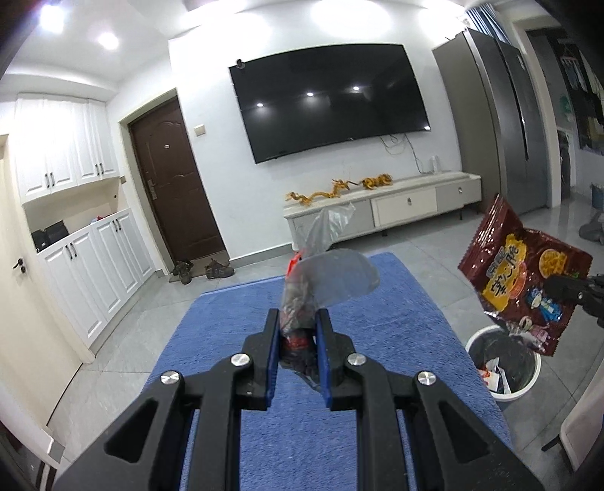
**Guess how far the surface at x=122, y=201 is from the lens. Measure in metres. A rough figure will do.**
roughly 2.08 m

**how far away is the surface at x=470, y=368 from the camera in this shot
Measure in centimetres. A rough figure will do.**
roughly 23 cm

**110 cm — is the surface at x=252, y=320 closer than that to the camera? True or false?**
true

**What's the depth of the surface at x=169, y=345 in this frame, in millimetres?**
roughly 465 mm

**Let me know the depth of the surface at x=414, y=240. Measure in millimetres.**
roughly 1604 mm

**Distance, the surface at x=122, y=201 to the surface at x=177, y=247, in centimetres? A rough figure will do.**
roughly 92 cm

